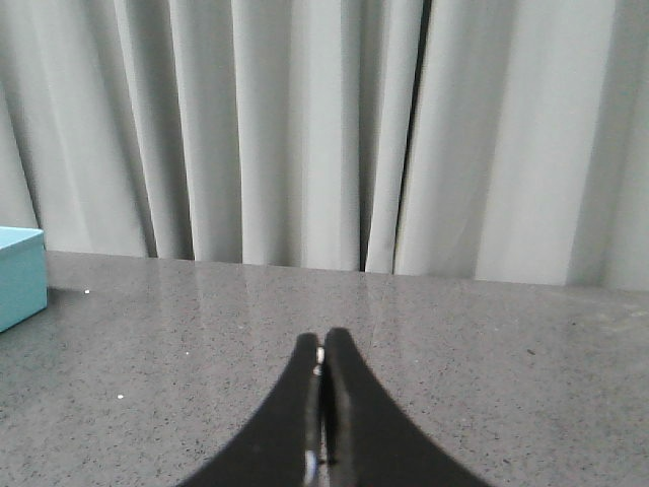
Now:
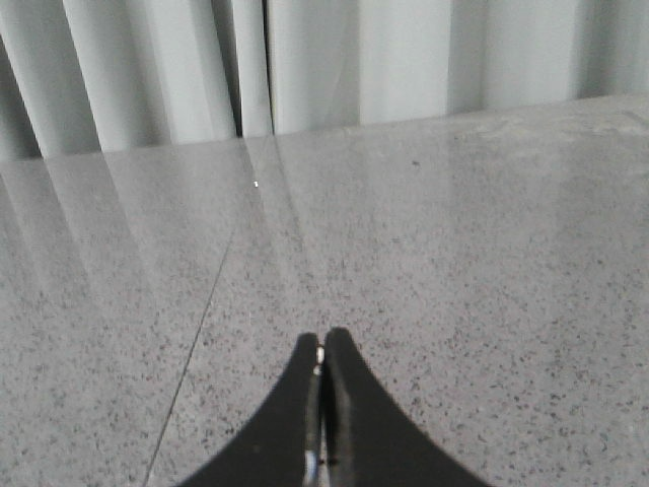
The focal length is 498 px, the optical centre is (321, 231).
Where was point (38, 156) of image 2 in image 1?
[190, 259]
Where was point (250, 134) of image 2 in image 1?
[372, 271]
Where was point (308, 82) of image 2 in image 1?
[432, 236]
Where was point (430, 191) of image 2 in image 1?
[542, 399]
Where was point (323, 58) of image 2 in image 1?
[450, 217]
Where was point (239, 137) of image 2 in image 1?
[361, 271]
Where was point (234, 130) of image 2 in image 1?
[358, 266]
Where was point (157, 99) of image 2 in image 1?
[297, 228]
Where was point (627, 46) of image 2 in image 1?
out of view
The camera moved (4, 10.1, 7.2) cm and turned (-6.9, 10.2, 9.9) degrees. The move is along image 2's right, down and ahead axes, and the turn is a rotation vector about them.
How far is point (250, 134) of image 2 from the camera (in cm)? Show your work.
Same point in image 1: (372, 271)
Lens distortion: small
Corrected for the turn = (372, 271) rotated by (6.9, -10.2, -9.9) degrees = (284, 209)
Disparity in y = 209 - 134 = 75 px
Pixels from centre = 209 - 231 = -22 px
Depth = (focal length · move down - pixels from centre · move ahead) / disparity = (498 · 10.1 - (-22) · 7.2) / 75 = (5029.8 - (-158.4)) / 75 = 5188.2 / 75 = 69.2 cm
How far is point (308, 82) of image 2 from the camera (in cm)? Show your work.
Same point in image 1: (432, 236)
Lens distortion: small
Corrected for the turn = (432, 236) rotated by (6.9, -10.2, -9.9) degrees = (336, 165)
Disparity in y = 165 - 82 = 83 px
Pixels from centre = 165 - 231 = -66 px
Depth = (focal length · move down - pixels from centre · move ahead) / disparity = (498 · 10.1 - (-66) · 7.2) / 83 = (5029.8 - (-475.2)) / 83 = 5505 / 83 = 66.3 cm
